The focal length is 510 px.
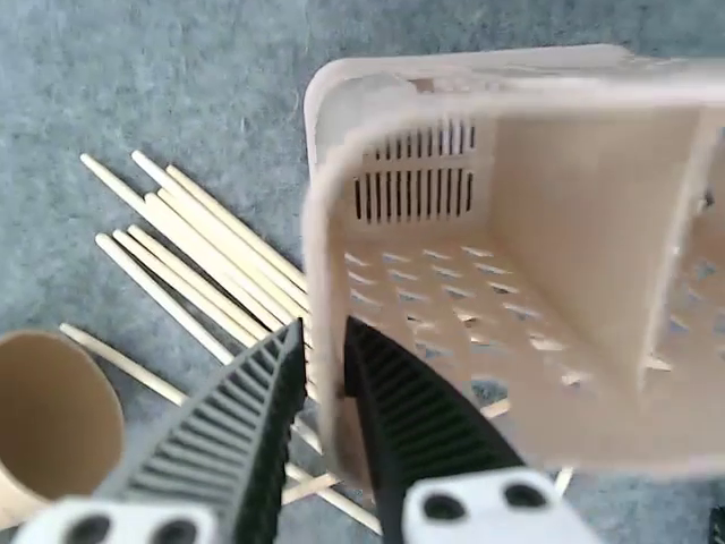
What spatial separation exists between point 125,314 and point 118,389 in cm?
3.5

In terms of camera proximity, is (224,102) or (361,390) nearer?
(361,390)

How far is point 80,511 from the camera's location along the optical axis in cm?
7.4

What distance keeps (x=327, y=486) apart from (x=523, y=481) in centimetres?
18.5

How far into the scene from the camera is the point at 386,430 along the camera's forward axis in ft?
0.311

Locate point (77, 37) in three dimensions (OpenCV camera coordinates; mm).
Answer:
(-127, -105, 229)

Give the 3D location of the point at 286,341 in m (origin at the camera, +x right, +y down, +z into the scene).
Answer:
(-0.018, 0.016, 0.122)

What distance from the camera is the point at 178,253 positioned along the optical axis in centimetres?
23.7

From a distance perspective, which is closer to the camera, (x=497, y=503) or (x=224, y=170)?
(x=497, y=503)

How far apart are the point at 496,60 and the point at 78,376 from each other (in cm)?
23.8

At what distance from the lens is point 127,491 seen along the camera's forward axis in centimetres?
8.0

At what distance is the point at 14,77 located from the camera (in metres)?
0.228

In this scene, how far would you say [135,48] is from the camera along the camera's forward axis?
0.231 meters

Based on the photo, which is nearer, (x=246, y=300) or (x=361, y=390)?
(x=361, y=390)

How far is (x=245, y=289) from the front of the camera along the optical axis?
0.781 feet

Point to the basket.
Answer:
[545,227]

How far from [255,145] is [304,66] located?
0.043 metres

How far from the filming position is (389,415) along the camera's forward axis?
98 mm
